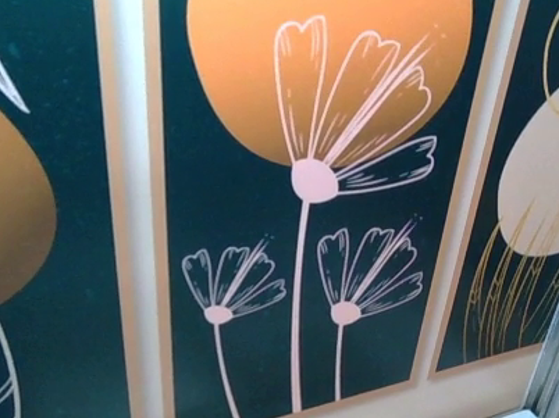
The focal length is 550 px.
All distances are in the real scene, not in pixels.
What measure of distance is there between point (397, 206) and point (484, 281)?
0.651 ft

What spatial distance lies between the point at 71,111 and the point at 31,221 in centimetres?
9.1

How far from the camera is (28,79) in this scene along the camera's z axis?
0.398 m

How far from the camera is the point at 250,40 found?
44.4 centimetres

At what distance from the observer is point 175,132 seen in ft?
1.480

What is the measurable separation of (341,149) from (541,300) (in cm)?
43.2

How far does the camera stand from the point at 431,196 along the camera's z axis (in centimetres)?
58.2

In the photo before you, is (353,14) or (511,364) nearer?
(353,14)

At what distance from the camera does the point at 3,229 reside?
1.420 feet

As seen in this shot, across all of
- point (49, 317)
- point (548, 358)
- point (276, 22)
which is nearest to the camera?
point (276, 22)

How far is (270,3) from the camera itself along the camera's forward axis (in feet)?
1.433

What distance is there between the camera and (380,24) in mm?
477

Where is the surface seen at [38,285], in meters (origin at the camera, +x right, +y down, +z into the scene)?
(-0.194, 0.063, 0.460)

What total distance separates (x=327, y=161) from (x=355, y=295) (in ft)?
0.549

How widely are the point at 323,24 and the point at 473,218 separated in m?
0.296

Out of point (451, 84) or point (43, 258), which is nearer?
point (43, 258)

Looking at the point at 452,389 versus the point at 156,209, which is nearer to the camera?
the point at 156,209

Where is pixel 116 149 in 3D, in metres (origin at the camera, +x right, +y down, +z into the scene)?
(-0.124, -0.045, 0.439)

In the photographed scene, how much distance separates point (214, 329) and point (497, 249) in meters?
0.360

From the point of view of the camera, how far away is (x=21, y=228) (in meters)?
0.437

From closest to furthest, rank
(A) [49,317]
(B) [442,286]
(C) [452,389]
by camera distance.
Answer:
(A) [49,317], (B) [442,286], (C) [452,389]

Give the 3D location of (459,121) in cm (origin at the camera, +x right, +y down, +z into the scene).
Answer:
(18.4, -8.9, 55.5)

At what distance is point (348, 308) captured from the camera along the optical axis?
60.3 cm
